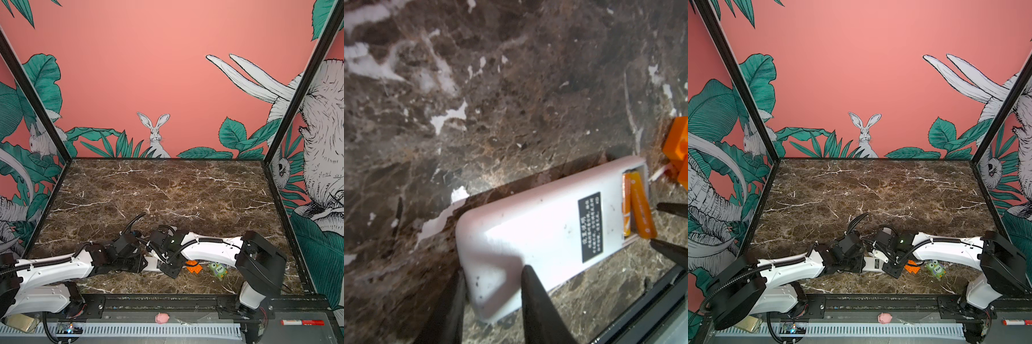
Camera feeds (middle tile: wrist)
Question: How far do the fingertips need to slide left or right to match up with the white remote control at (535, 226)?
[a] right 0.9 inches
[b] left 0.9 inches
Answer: a

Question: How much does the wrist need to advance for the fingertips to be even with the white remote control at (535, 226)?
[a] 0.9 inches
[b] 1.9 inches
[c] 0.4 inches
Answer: c

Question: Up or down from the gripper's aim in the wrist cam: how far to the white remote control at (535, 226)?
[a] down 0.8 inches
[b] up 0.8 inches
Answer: b

